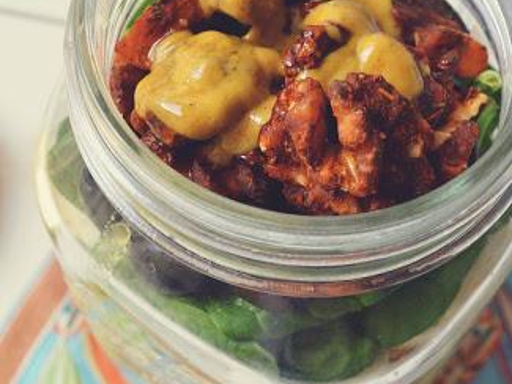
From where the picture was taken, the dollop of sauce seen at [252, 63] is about 11.9 inches away.
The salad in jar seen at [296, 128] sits 11.5 inches from the camera.
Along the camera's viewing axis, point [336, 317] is 12.4 inches out.
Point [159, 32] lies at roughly 12.5 inches from the camera.
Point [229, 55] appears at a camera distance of 11.9 inches.
